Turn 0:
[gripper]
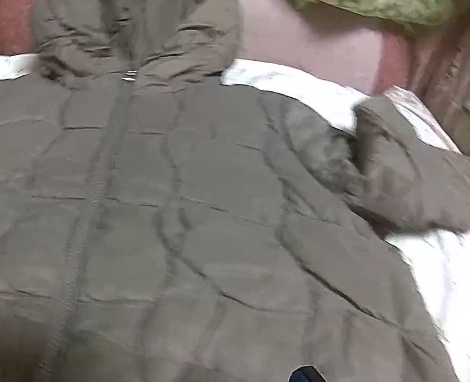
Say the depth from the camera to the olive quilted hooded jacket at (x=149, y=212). About 25.7 centimeters.
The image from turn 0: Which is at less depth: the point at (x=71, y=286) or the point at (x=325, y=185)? The point at (x=71, y=286).
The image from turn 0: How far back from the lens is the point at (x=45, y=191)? About 25.2 centimeters.
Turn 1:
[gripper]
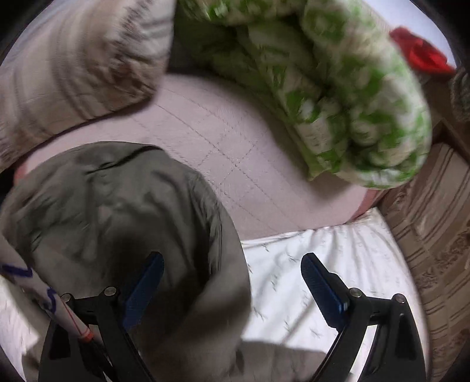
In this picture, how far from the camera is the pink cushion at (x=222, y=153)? About 20.9 centimeters.
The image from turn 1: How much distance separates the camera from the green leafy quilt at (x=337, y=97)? About 14.4 centimeters.
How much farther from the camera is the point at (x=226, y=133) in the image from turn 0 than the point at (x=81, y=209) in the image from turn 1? 23.9 centimeters.
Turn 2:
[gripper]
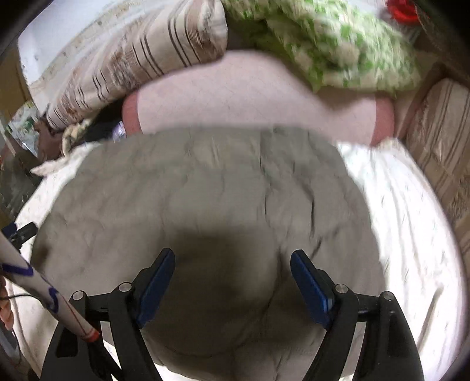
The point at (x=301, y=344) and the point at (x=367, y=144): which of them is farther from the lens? The point at (x=367, y=144).
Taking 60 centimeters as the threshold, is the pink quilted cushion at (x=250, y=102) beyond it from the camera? No.
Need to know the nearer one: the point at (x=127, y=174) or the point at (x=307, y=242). The point at (x=307, y=242).
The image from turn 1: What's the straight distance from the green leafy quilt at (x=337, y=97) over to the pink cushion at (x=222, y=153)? About 14.9 centimeters.
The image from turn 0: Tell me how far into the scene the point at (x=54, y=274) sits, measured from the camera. About 19.7 centimeters.
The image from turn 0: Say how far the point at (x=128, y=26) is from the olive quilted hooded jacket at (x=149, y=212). About 34.7 centimeters.
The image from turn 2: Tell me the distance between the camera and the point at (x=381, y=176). About 28.0 centimeters.
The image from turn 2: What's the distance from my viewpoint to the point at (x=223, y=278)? About 12.5 centimeters.
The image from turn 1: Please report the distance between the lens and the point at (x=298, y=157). About 23.0 centimeters.
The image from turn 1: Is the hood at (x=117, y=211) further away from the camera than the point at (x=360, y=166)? No.
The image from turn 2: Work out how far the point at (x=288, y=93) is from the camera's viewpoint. About 33.7 centimeters.
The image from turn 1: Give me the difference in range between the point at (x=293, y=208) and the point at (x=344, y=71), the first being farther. About 15.3 centimeters.
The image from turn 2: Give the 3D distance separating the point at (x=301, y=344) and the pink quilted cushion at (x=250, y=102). About 42.2 centimeters.
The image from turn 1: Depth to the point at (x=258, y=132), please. About 21.6 centimeters.
